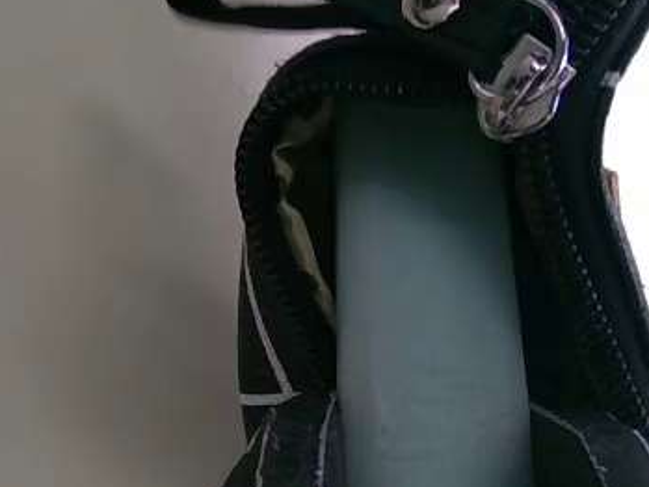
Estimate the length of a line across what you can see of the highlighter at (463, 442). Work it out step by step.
True span ~ 2.1 cm
Edge pixels: (345, 445), (529, 441)
Span in pixels = sqrt((529 - 345)**2 + (445 - 441)**2) = 184 px
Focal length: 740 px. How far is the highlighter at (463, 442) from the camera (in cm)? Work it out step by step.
Distance = focal length * true span / span in pixels = 740 * 2.1 / 184 = 8.4 cm
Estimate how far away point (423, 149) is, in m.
0.089
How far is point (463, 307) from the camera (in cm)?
8.8
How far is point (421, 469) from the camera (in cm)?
8.4
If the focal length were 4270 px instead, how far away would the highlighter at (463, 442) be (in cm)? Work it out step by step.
Distance = focal length * true span / span in pixels = 4270 * 2.1 / 184 = 48.7 cm
